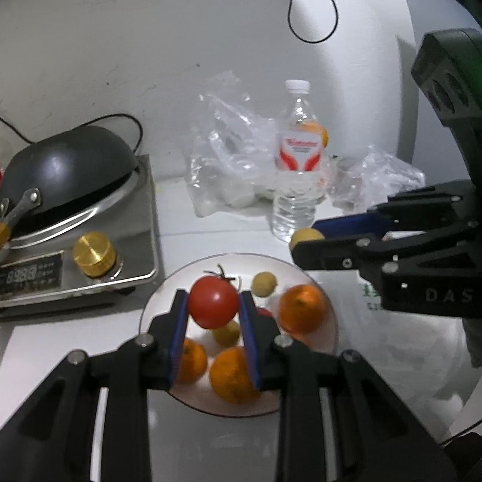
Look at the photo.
<question>Would the red tomato seen at (212, 296) go between two walls 1 cm apart? Reply YES or NO.</question>
<answer>NO.</answer>
<question>Can you see whether the printed plastic bag seen at (231, 148) or the white plate is farther from the camera?</question>
<answer>The printed plastic bag.</answer>
<question>Measure the straight-line distance from the red tomato seen at (212, 296) to the white plate seen at (197, 396).</question>
<answer>About 9.2 cm.</answer>
<question>what is distance of the red tomato seen at (212, 296) to the camera</question>
<answer>About 11.0 cm.</answer>
